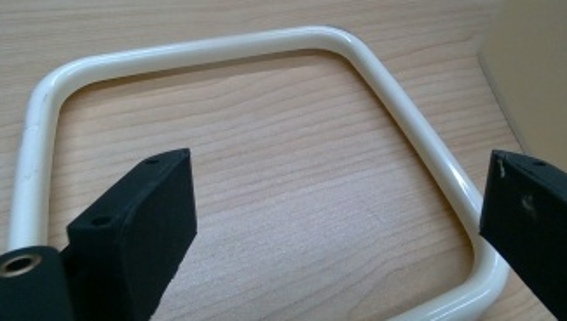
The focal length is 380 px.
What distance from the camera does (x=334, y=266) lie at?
0.138 metres

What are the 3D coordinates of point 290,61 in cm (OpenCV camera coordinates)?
(0.4, -5.4, 20.8)

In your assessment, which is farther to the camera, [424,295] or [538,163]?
[424,295]

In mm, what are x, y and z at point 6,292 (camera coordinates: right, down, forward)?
(-39, 19, 56)

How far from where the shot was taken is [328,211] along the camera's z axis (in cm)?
15.1

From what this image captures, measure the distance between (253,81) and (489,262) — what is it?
13.4 centimetres

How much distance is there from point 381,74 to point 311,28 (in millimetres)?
48

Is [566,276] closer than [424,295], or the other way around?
[566,276]

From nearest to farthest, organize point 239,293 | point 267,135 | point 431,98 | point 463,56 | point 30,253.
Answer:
point 30,253 < point 239,293 < point 267,135 < point 431,98 < point 463,56

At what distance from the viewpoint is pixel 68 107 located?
7.04 inches

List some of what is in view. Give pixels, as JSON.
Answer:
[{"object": "ring", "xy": [192, 49]}]

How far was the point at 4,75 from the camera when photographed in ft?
0.622

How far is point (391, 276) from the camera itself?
0.447 ft

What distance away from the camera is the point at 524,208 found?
0.079 m

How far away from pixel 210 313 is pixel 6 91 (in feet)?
0.482

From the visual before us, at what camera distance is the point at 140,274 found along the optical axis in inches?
2.83

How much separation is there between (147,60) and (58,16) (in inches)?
3.22

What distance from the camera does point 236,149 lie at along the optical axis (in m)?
0.169
